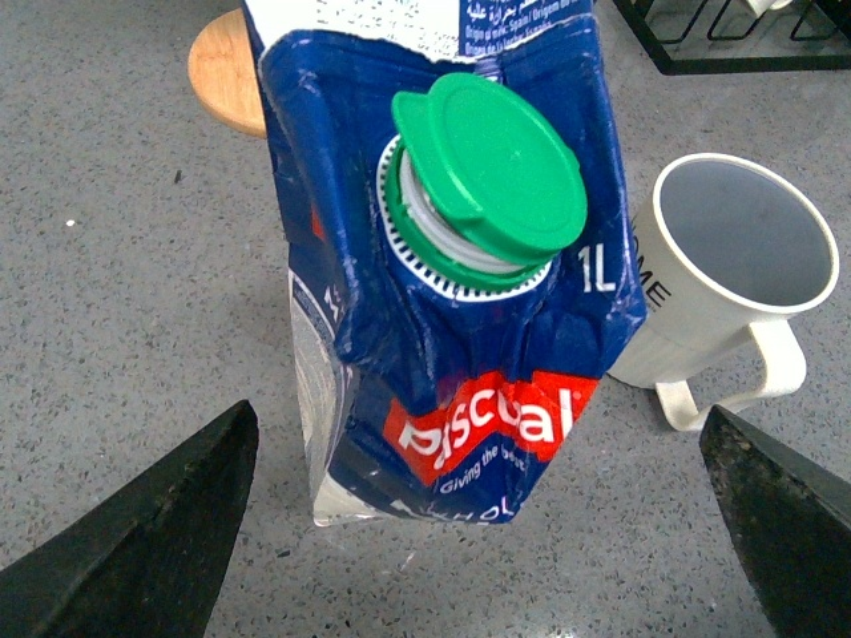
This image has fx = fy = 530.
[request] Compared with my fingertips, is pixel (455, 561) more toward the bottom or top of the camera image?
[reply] bottom
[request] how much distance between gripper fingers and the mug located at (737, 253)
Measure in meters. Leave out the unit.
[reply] 0.227
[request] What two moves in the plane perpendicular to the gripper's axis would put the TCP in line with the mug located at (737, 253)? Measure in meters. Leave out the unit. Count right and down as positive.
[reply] 0.148, 0.034
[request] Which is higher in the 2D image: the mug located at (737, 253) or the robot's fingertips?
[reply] the mug located at (737, 253)
